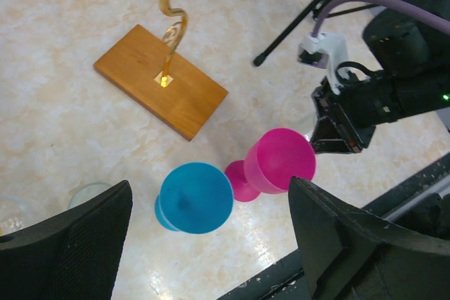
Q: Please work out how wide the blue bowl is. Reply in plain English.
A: 8.7 cm wide.
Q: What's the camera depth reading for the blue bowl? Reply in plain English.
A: It's about 33.9 cm away.
